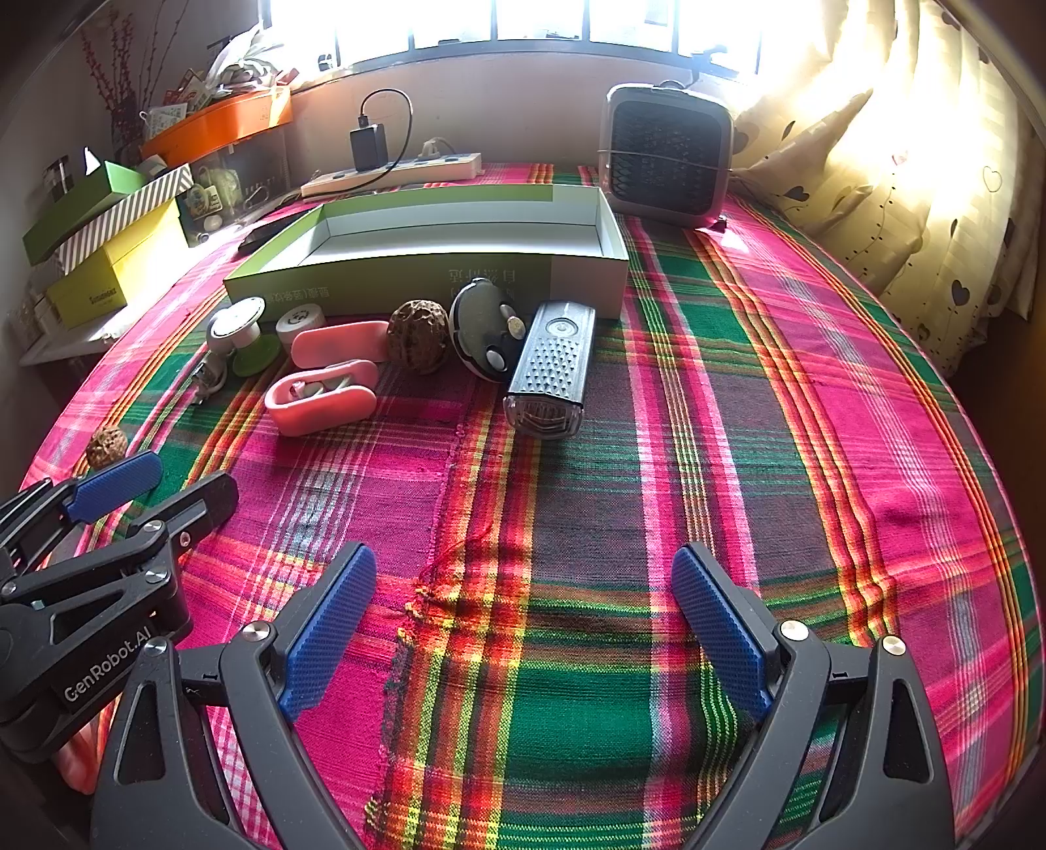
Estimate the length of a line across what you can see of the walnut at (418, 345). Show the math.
Actual size: about 3.2 cm
Endpoints: (417, 299), (420, 374)
Size in the image = sqrt((420 - 417)^2 + (374 - 299)^2) = 75 px
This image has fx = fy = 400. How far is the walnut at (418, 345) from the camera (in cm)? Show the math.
Distance from the camera = focal length * actual size / size in the image = 400 * 3.2 / 75 = 17.1 cm
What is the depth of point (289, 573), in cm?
11.4
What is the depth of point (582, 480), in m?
0.14
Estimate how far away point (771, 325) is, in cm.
20.8
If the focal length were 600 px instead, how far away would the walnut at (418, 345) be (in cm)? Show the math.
Distance from the camera = focal length * actual size / size in the image = 600 * 3.2 / 75 = 25.6 cm
